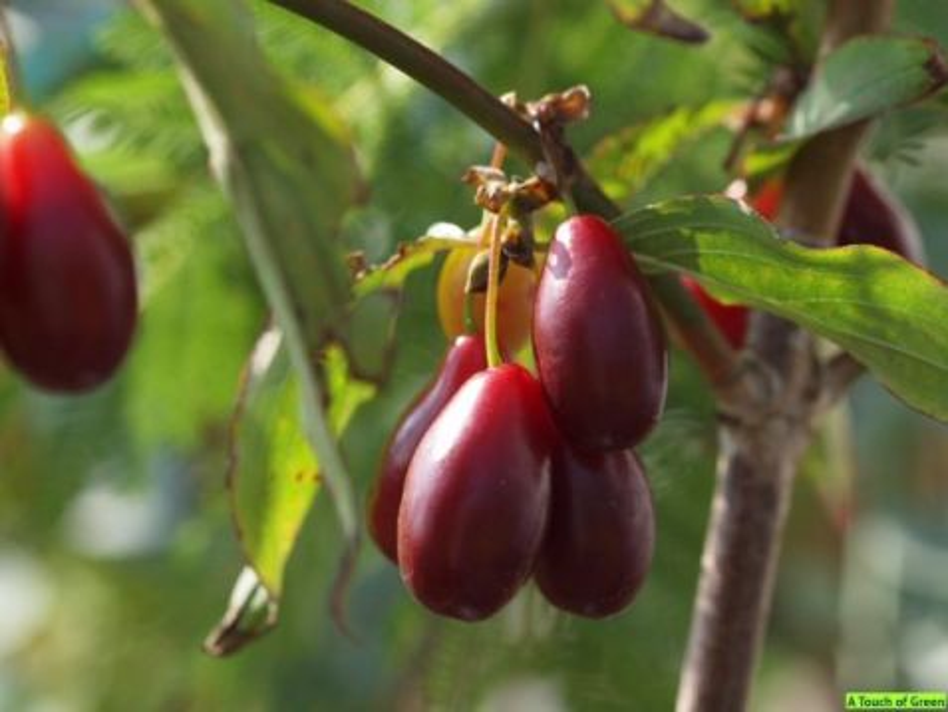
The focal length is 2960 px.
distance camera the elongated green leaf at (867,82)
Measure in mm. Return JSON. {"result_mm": 297}
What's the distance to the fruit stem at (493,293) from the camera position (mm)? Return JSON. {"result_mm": 279}
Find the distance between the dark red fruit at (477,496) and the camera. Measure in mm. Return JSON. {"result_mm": 268}
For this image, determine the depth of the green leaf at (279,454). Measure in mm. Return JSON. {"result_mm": 293}
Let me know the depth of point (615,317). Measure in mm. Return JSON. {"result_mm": 266}
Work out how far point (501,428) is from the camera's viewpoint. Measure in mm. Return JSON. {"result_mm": 269}
